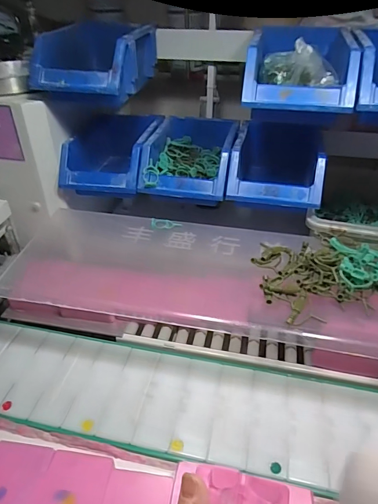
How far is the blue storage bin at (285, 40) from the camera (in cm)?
46.3
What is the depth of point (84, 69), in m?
0.477
